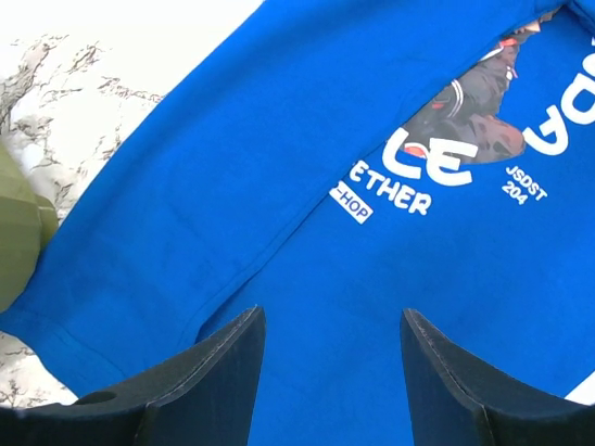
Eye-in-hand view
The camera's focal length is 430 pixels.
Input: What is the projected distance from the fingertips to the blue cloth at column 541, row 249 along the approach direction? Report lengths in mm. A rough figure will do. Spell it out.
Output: one hundred eight millimetres
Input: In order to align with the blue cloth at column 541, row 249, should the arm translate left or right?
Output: right
